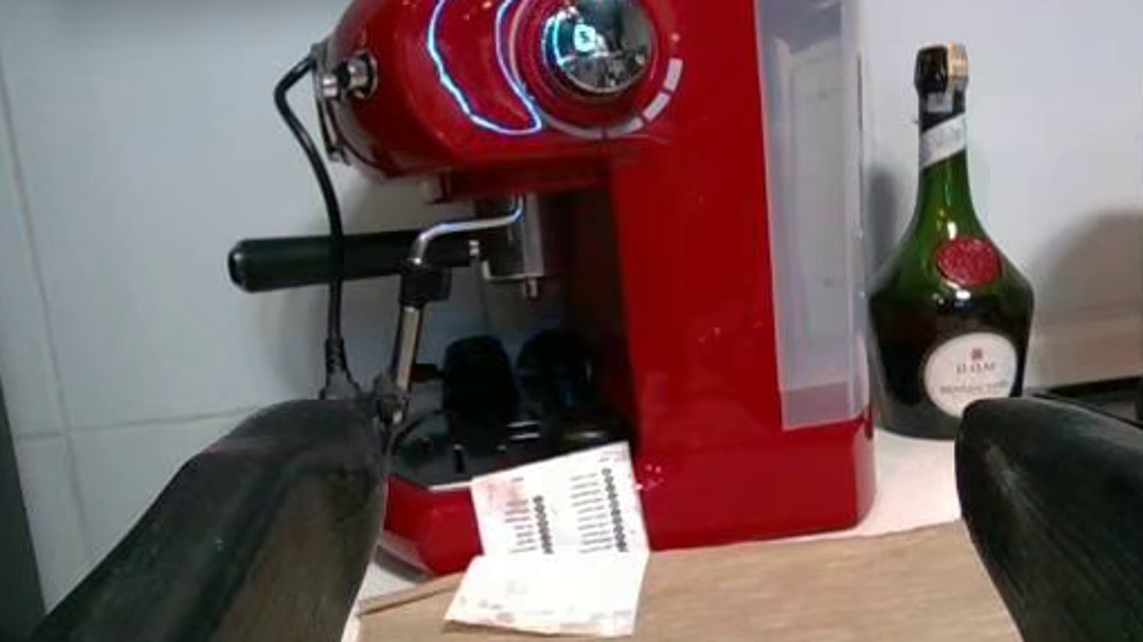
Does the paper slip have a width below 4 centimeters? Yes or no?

No.

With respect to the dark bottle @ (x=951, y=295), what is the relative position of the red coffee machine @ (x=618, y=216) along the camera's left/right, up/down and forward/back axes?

Left: 20.0 centimeters; up: 3.0 centimeters; back: 13.6 centimeters.

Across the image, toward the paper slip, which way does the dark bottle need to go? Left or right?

Left.

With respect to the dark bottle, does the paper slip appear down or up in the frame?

Down.

